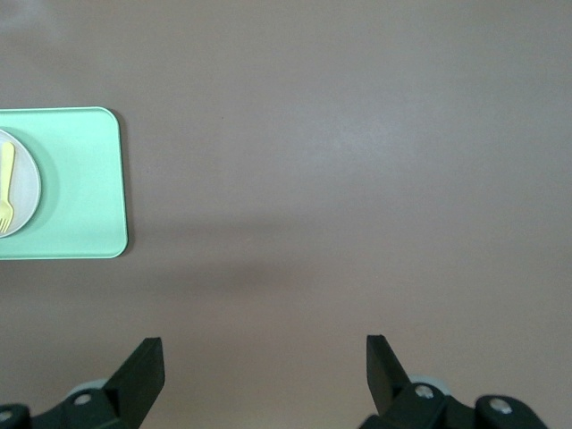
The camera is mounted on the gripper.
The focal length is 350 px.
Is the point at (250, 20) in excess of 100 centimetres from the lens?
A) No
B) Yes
A

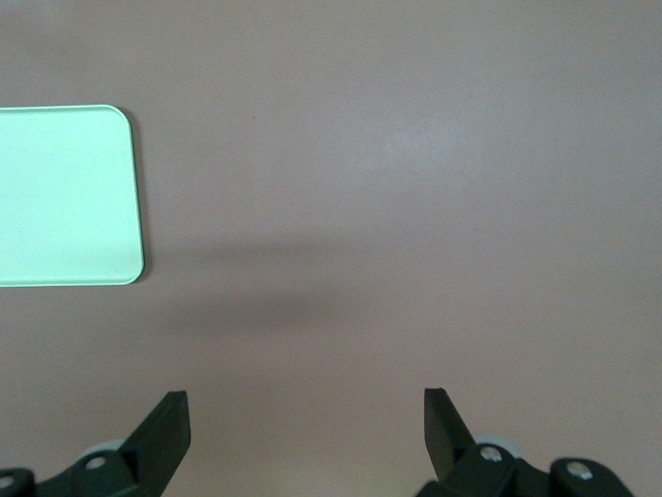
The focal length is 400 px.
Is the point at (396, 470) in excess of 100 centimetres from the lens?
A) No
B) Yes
A

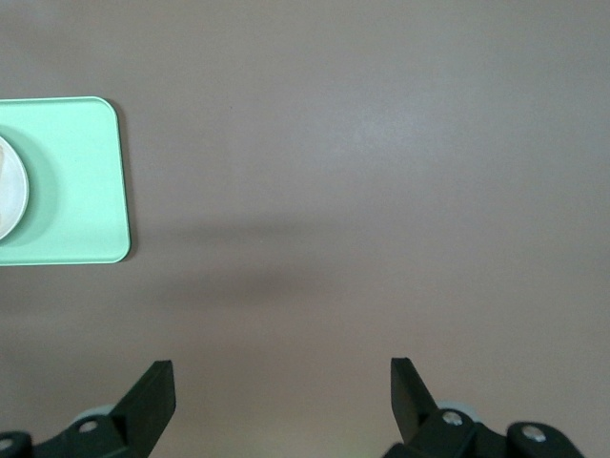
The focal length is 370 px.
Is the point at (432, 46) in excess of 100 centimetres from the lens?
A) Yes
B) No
B

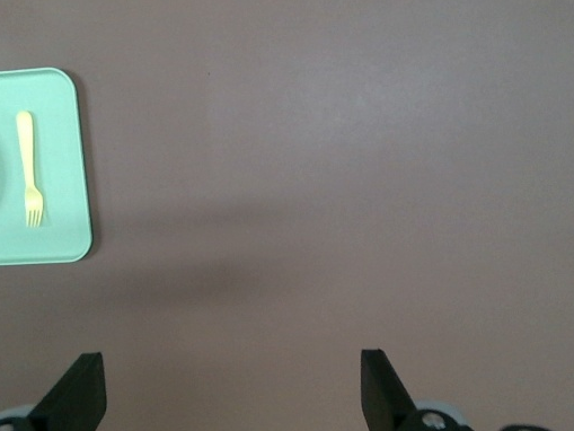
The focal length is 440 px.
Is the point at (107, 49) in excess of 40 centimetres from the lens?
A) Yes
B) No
A

